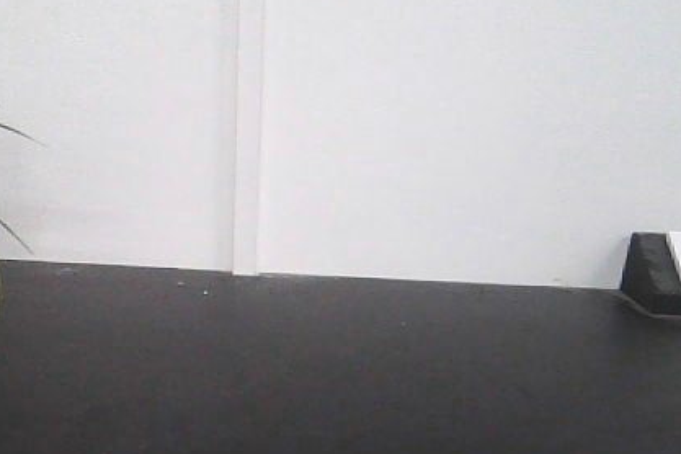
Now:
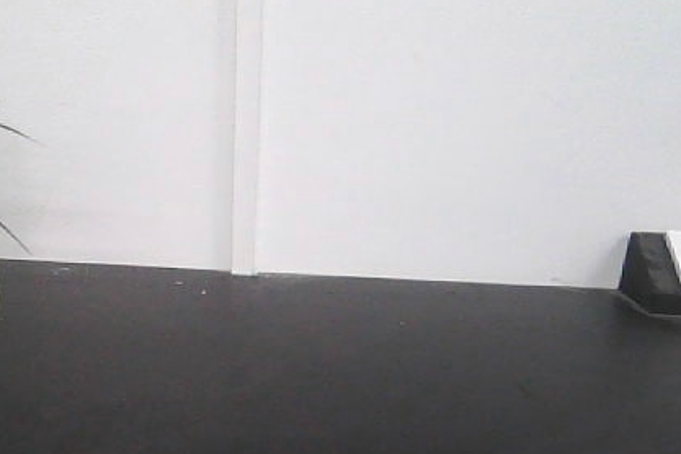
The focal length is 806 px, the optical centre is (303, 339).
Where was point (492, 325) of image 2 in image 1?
[493, 326]
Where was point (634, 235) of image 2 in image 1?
[635, 236]
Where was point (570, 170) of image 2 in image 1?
[571, 171]
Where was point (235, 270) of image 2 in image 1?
[237, 270]
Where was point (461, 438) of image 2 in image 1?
[461, 438]
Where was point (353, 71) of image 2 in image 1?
[354, 71]
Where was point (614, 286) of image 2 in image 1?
[615, 287]
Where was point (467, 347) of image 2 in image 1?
[468, 347]
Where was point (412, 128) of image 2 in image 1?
[413, 128]
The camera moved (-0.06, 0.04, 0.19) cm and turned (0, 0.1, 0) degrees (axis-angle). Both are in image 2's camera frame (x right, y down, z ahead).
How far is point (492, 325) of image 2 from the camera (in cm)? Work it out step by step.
Match in image 1: (493, 326)
Lens distortion: small
With the camera's turn undone = (493, 326) rotated by (0, -0.1, 0) degrees = (492, 326)
Parallax in y = 326 - 325 = 1 px, too small to triangulate
Depth ≈ 77.7 cm
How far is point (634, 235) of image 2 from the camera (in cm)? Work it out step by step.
Match in image 1: (635, 236)
Lens distortion: small
With the camera's turn undone = (635, 236) rotated by (0, -0.1, 0) degrees = (633, 236)
Parallax in x = 633 - 634 = -1 px, too small to triangulate
Depth ≈ 89.1 cm
